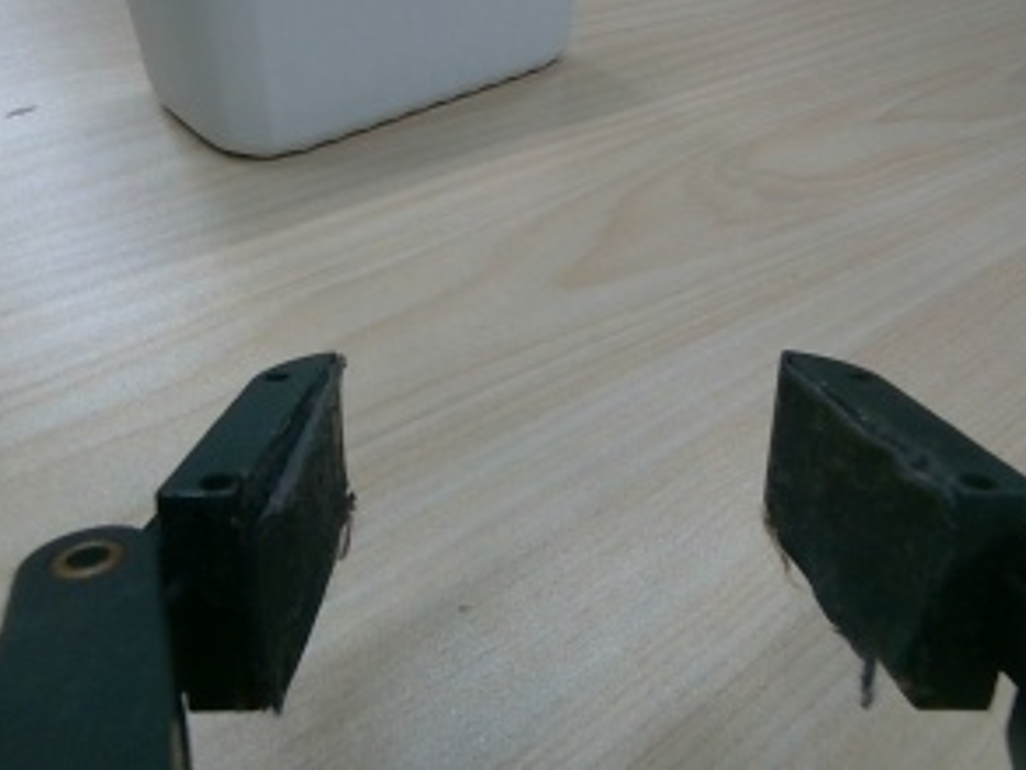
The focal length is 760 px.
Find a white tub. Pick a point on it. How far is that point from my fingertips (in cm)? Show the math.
Where the fingertips would meet: at (562, 400), depth ~ 11.4 cm
White tub: at (351, 26), depth ~ 20.4 cm
Forward = object depth - fingertip depth = 20.4 - 11.4 = 9.0 cm
Right of the fingertips ~ -4.9 cm
Down from the fingertips ~ -9.5 cm
Straight-line distance = sqrt(forward**2 + right**2 + down**2) = sqrt(9.0**2 + (-4.9)**2 + (-9.5)**2) = 14.0 cm
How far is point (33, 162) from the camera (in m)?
0.213
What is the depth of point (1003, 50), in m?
0.332
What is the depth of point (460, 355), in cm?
17.1
